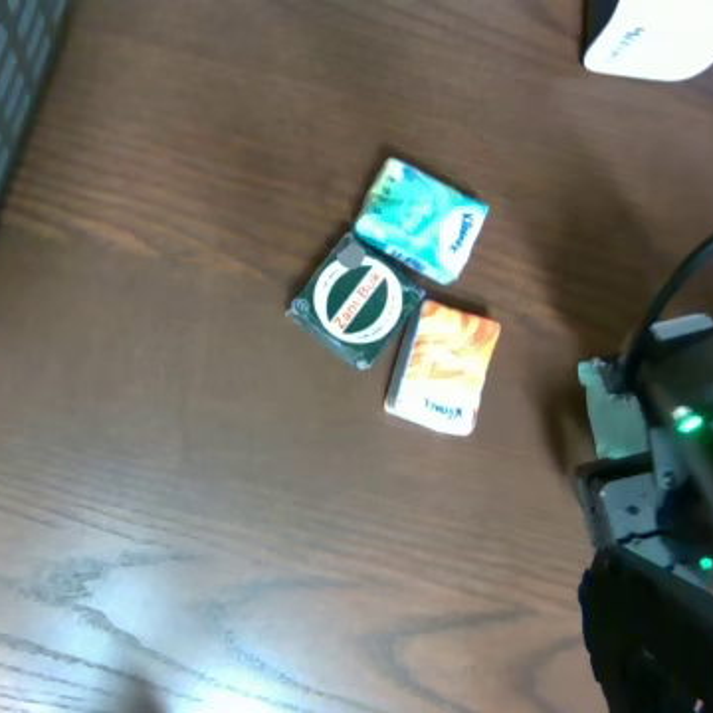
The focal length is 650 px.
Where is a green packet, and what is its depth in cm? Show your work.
Pixel: (355, 304)
Opposite edges: (324, 344), (387, 263)
Size in pixels = √((387 - 324)² + (344 - 263)²) = 103 px
Real size ≈ 6.5 cm
Depth = focal length · real size / size in pixels = 650 · 6.5 / 103 = 41.0 cm
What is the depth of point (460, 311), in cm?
40.1
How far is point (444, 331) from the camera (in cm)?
39.9
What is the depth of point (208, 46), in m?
0.435
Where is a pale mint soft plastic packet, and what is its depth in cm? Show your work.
Pixel: (422, 220)
Opposite edges: (368, 196), (471, 247)
Size in pixels = √((471 - 368)² + (247 - 196)²) = 115 px
Real size ≈ 7.2 cm
Depth = focal length · real size / size in pixels = 650 · 7.2 / 115 = 40.7 cm
